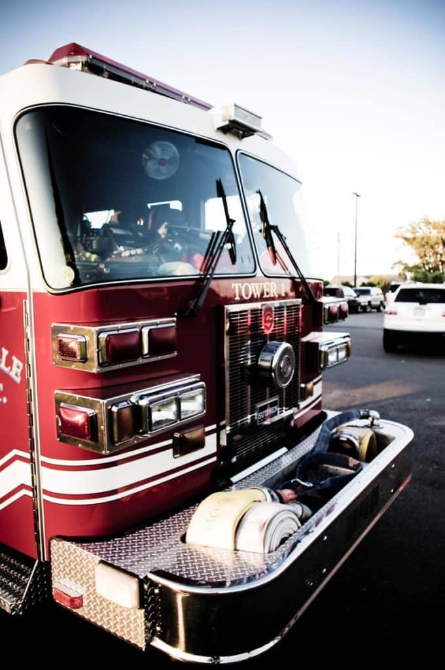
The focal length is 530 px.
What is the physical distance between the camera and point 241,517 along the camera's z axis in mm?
2133

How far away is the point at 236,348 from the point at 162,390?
0.66m

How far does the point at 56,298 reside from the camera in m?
1.95

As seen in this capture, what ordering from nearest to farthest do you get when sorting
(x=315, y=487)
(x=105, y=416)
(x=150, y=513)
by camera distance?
1. (x=105, y=416)
2. (x=150, y=513)
3. (x=315, y=487)

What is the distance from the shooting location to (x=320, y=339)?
343 centimetres

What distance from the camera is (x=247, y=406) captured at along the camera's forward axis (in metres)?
2.78

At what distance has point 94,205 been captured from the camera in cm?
218

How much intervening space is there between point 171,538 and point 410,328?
1052cm

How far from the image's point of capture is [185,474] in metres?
2.46

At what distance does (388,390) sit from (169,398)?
6.24m

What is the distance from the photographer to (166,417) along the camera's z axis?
207 centimetres

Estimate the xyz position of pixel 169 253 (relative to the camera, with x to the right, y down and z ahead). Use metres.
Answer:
(-0.25, -0.38, 2.48)

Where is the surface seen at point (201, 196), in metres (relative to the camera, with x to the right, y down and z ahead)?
(-0.11, -0.72, 2.78)

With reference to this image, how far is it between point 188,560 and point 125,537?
0.30 meters

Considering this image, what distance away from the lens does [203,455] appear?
8.36 feet

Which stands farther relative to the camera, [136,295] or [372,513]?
[372,513]

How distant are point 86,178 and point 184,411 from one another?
1.02 meters

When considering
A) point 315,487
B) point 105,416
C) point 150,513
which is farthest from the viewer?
point 315,487

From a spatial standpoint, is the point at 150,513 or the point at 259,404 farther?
the point at 259,404

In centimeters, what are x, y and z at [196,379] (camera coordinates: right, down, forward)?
(-11, 19, 226)

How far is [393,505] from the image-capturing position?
3904mm

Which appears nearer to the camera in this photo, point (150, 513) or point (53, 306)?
point (53, 306)

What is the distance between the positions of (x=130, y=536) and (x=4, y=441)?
0.67m
